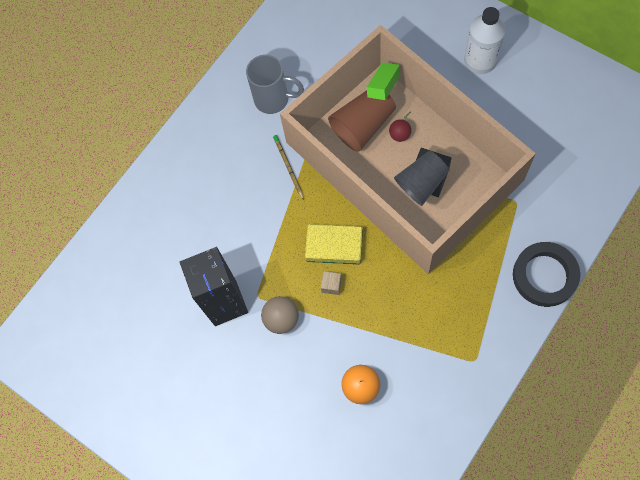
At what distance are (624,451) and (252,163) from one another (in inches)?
45.02

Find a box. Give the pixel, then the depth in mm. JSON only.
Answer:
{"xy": [213, 286], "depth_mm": 1307}

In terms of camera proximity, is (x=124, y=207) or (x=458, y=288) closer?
(x=458, y=288)

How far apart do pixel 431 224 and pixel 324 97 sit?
1.029 ft

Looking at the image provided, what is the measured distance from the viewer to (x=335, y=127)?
1.582m

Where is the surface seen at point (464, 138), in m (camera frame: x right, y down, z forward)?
(0.278, -0.195, 1.578)

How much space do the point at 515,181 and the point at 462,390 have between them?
38.6 centimetres

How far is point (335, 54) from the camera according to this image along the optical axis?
5.452ft

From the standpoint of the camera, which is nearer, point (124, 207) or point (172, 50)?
point (124, 207)

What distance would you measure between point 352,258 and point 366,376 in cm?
22.3

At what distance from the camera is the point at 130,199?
5.199 ft

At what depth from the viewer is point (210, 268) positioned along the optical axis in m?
1.318

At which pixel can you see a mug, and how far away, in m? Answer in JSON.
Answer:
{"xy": [266, 75], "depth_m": 1.615}

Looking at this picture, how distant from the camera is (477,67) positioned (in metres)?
1.606

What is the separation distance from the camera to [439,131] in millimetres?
1587

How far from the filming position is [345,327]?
4.839 ft

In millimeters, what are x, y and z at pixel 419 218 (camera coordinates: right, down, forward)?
(186, -40, 1531)

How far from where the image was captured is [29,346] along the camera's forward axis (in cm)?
150.0

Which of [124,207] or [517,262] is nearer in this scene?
[517,262]
